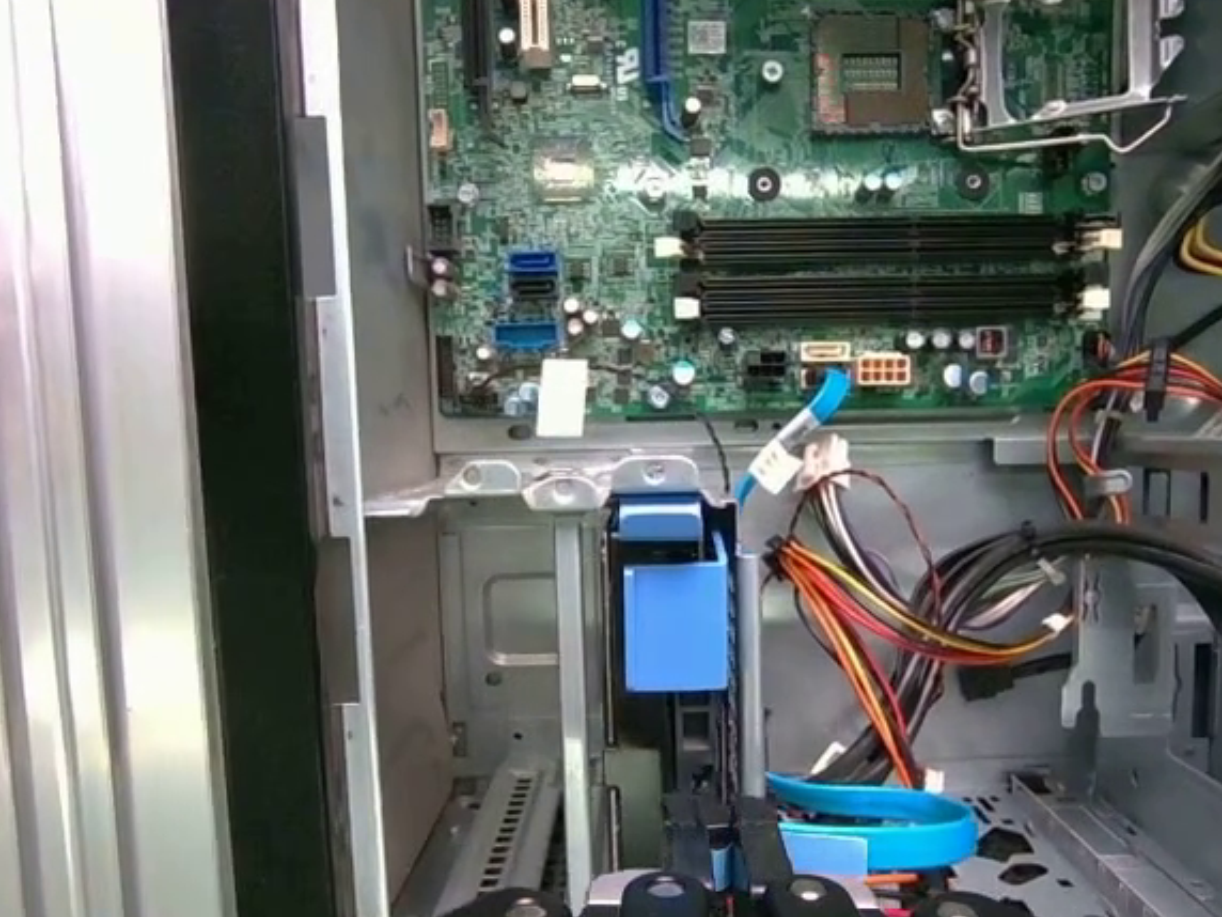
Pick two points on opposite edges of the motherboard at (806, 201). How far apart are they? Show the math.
True span: about 24.2 cm
Endpoints: (426, 201), (1109, 201)
Span in the image = 1109 - 426 = 683 px
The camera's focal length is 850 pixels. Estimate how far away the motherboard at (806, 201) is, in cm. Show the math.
Distance = focal length * true span / span in the image = 850 * 24.2 / 683 = 30.1 cm
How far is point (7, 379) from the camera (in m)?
0.318
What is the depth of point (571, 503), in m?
0.166
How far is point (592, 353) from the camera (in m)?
0.301
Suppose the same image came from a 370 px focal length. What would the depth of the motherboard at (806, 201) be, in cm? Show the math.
Distance = focal length * true span / span in the image = 370 * 24.2 / 683 = 13.1 cm
